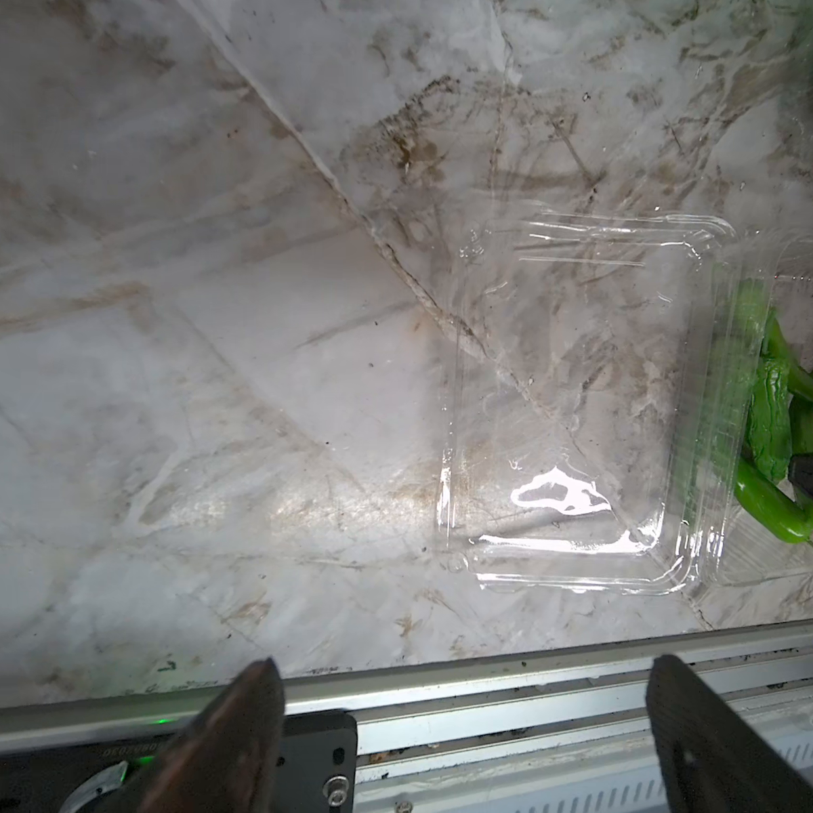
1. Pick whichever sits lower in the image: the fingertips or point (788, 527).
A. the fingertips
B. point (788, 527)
A.
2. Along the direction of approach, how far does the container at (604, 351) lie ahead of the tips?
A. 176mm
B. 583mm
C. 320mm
A.
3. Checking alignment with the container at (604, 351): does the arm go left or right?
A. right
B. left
A.
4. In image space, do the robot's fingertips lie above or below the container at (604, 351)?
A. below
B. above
A.
